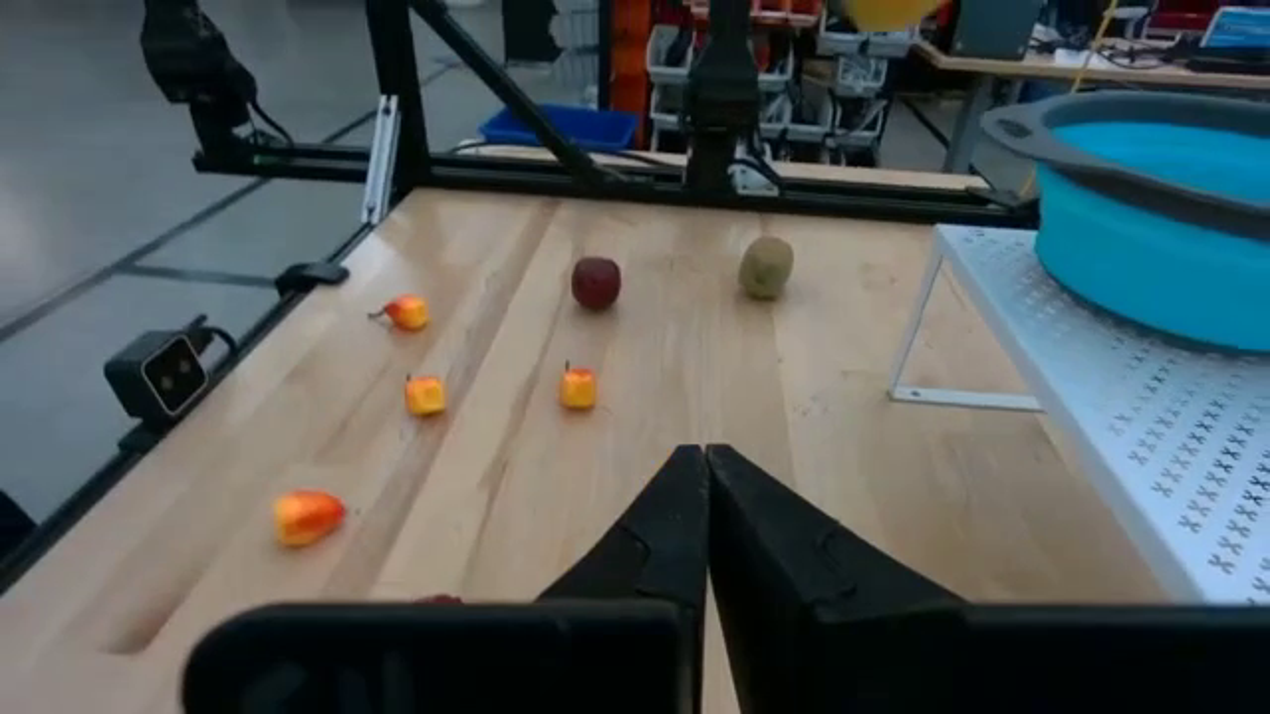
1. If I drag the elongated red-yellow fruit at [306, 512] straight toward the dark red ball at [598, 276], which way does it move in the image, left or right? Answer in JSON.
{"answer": "right"}
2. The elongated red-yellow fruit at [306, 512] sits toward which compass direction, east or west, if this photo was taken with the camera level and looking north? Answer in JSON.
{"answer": "west"}
